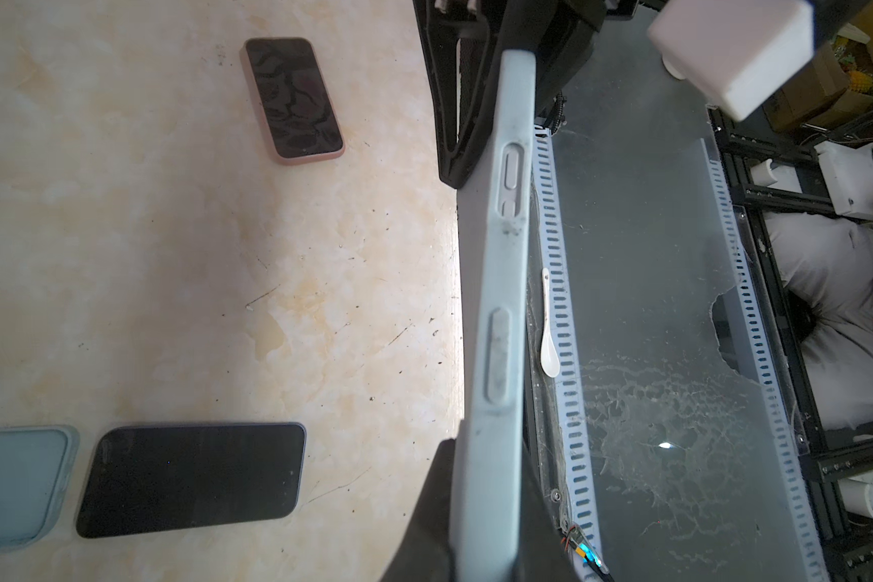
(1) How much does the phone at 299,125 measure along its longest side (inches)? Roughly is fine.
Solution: Approx. 6 inches.
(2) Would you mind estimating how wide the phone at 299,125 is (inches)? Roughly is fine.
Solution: Approx. 3 inches.
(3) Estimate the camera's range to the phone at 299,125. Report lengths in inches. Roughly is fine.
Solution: Approx. 15 inches.
